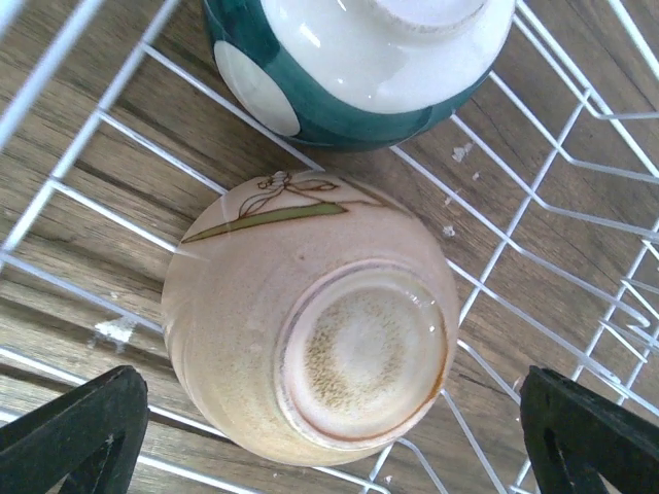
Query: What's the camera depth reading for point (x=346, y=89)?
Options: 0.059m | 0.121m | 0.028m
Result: 0.121m
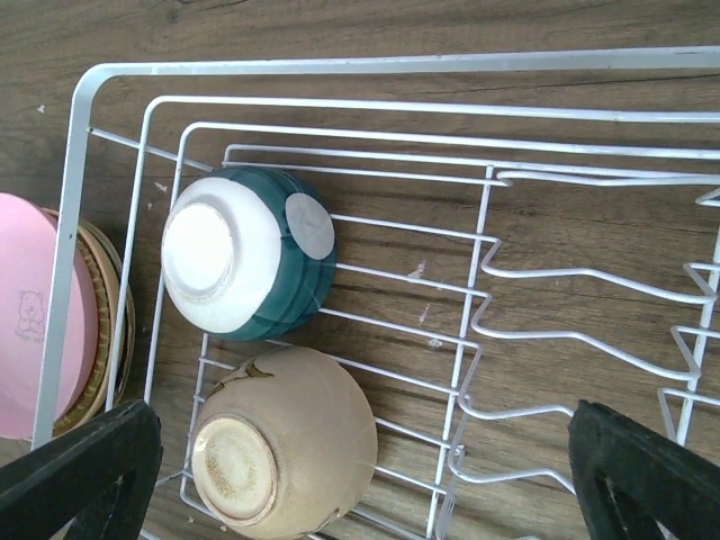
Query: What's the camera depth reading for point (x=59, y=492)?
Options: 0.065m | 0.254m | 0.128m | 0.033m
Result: 0.065m
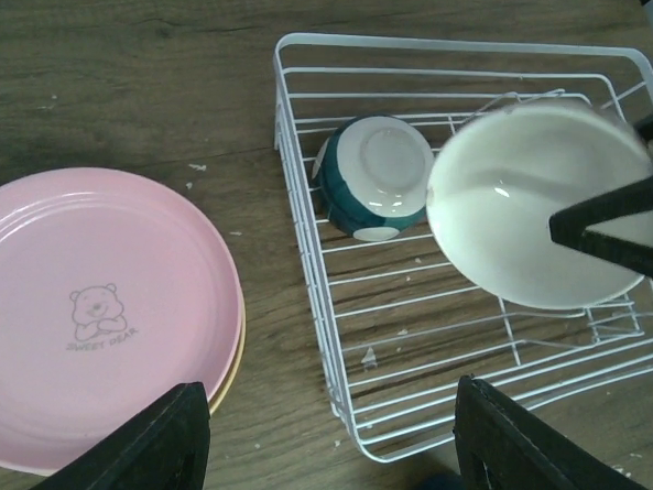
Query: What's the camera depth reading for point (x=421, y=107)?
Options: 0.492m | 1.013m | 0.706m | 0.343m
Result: 0.492m
